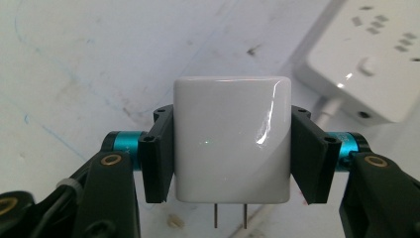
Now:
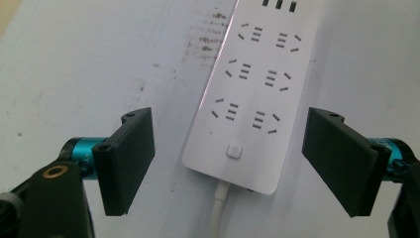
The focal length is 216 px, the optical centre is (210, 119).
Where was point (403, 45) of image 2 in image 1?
out of view
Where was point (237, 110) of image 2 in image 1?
[384, 24]
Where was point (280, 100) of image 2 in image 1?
out of view
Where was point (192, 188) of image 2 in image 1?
[291, 101]
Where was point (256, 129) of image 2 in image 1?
[398, 52]
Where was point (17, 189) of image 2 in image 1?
on the gripper
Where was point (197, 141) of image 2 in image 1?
[328, 45]
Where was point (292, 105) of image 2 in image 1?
out of view
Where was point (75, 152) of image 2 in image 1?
on the gripper
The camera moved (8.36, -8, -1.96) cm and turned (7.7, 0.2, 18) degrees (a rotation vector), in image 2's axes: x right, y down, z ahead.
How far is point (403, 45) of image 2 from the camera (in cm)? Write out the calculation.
Same point in image 1: out of view, so can't triangulate
Depth ~ 22.8 cm
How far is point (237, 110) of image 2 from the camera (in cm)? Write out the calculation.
Same point in image 1: (384, 24)
Lens distortion: small
Without the rotation = (384, 24) rotated by (-7.7, -0.2, -18) degrees = (341, 12)
Parallax in x = 341 - 237 = 104 px
Pixels from centre = 341 - 210 = 131 px
Depth = (focal length * move right - pixels from centre * move ahead) / parallax = (216 * 8.36 - 131 * (-1.96)) / 104 = (1805.76 - (-256.76)) / 104 = 2062.52 / 104 = 19.8 cm
